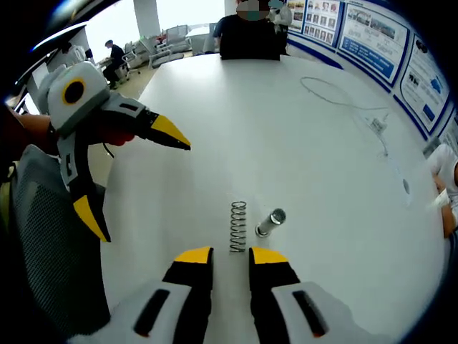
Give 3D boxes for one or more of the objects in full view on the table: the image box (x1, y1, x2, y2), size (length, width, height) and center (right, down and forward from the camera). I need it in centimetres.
- metal cylinder: [255, 209, 286, 238], [1.3, 1.3, 5.8], [3.4, 4.7, 12.2] cm

